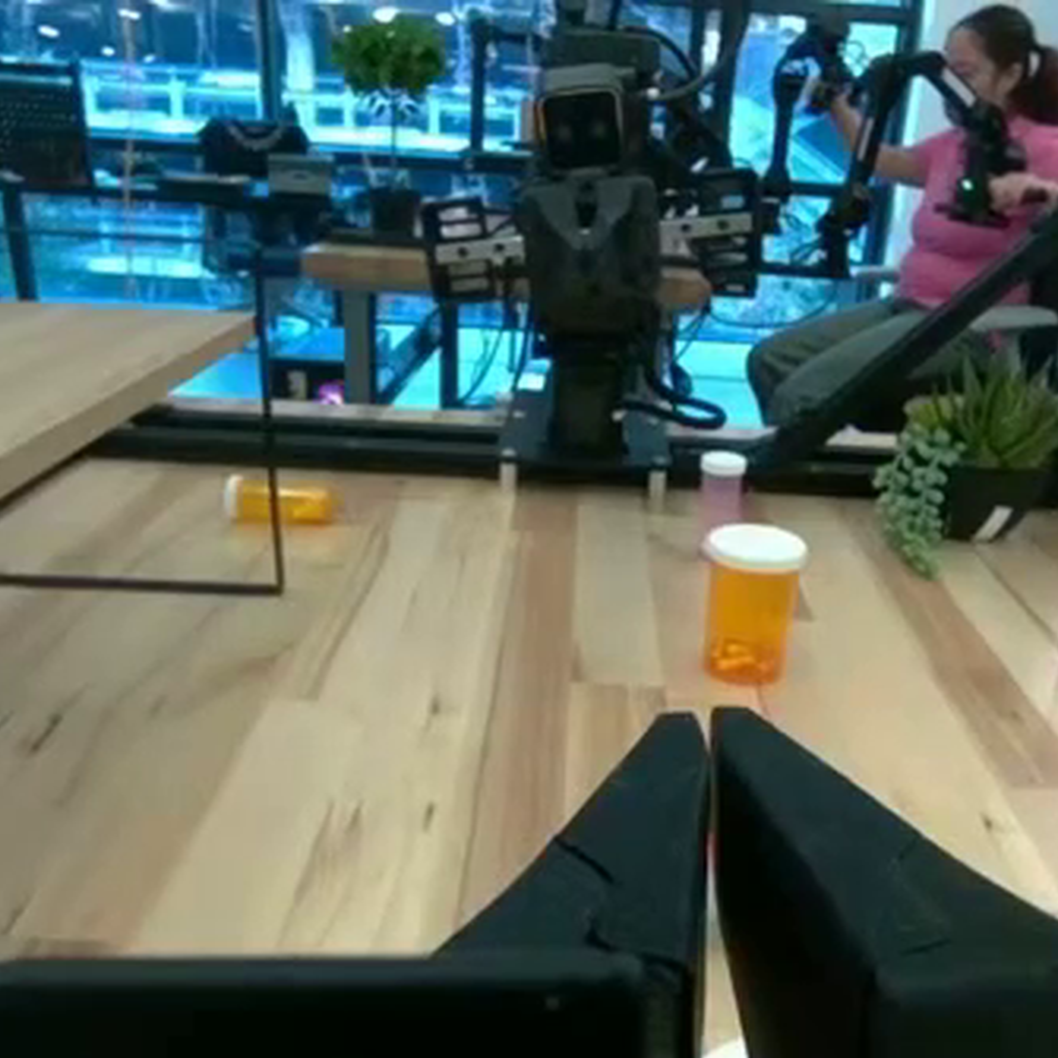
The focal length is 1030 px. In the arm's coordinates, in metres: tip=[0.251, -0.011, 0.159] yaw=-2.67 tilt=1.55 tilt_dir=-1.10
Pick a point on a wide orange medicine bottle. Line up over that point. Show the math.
Wide orange medicine bottle: pixel (756, 551)
Where the gripper would land: below the image
Gap right in the image ≈ 0.064 m
Gap up in the image ≈ 0.348 m
Image right, in the arm's axes = (cos(yaw), sin(yaw)) = (cos(-2.67), sin(-2.67)) = (-0.891, -0.454)
Image up, in the arm's axes = (-sin(yaw), cos(yaw)) = (0.454, -0.891)
Move = gap right * image right + gap up * image up = 0.064 * (-0.891, -0.454) + 0.348 * (0.454, -0.891) = (0.101, -0.339) m
New position = tip + move = (0.251, -0.011) + (0.101, -0.339) = (0.352, -0.350) m
Length of the move = sqrt(0.101^2 + (-0.339)^2) = 0.354 m
Already lined up (within 0.02 m)? 0.354 >= 0.02, so no
